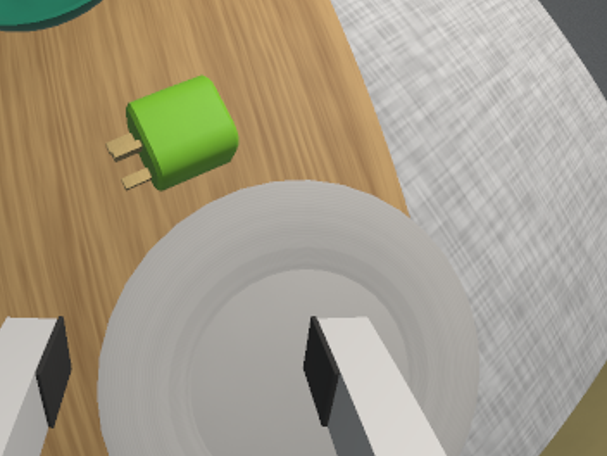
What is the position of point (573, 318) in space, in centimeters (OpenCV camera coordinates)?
(22.2, 6.8, 34.2)

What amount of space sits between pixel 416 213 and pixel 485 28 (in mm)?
187

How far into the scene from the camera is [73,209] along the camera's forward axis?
0.24 m

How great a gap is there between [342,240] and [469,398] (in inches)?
5.18

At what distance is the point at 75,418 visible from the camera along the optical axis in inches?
8.60

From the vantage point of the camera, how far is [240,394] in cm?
24.6

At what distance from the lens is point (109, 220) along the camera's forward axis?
0.24 metres

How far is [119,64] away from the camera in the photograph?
0.26m

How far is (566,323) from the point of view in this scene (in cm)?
33.8

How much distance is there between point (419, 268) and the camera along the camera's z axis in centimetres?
28.4

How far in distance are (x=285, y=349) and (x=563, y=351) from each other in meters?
0.23

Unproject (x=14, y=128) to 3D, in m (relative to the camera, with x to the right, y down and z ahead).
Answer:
(-0.163, -0.060, 0.233)

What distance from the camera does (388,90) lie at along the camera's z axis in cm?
31.7
